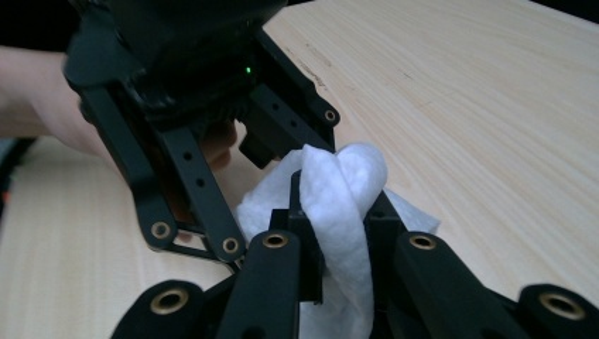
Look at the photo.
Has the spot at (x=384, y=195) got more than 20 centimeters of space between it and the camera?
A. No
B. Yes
A. No
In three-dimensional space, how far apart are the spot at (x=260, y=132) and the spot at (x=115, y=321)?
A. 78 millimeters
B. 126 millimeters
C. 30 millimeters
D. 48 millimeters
B. 126 millimeters
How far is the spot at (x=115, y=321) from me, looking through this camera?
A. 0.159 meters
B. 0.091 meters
A. 0.159 meters
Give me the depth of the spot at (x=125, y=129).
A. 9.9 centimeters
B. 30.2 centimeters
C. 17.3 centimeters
A. 9.9 centimeters
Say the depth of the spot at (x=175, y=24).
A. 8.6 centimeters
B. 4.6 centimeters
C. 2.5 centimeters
A. 8.6 centimeters
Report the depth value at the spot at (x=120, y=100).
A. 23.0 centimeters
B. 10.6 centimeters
B. 10.6 centimeters
